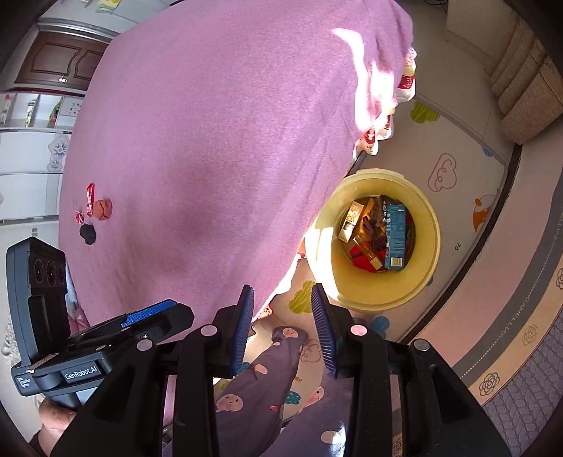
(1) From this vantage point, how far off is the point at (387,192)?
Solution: It's roughly 53.2 centimetres from the lens.
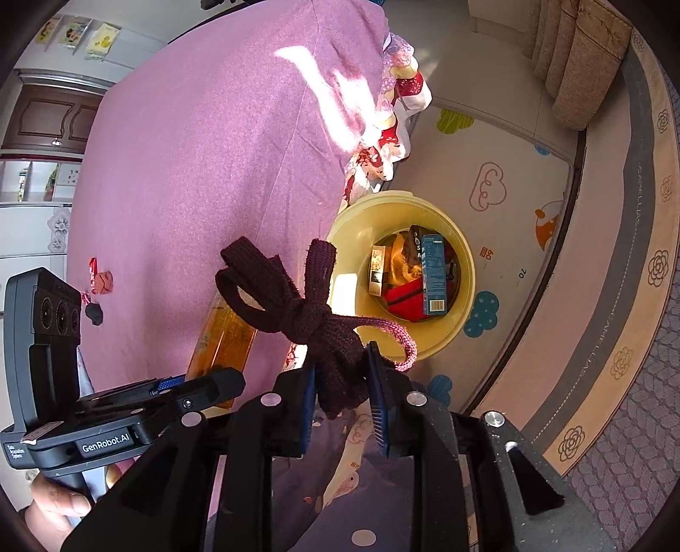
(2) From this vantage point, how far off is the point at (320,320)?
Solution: It's roughly 11.4 centimetres from the lens.
